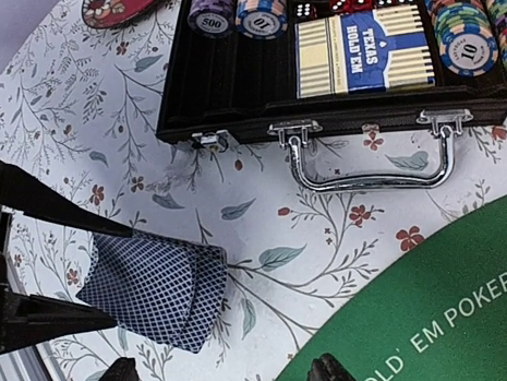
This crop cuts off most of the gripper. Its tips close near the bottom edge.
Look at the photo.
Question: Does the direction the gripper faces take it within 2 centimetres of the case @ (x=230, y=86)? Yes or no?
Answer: no

